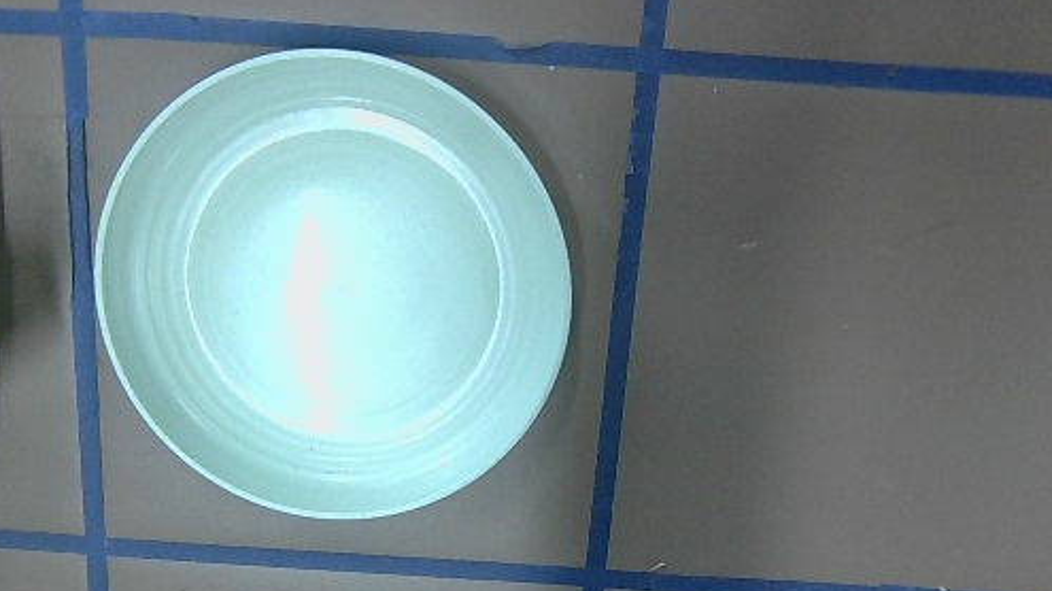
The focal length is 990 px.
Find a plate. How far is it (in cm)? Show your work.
Location: (332, 275)
Endpoints: (96, 283), (568, 283)
Size in pixels = 568 - 96 = 472 px
Actual size ≈ 19.6 cm
Distance from the camera = focal length · actual size / size in pixels = 990 · 19.6 / 472 = 41.1 cm
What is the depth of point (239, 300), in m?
0.430
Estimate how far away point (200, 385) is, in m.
0.435
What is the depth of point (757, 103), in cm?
41.3
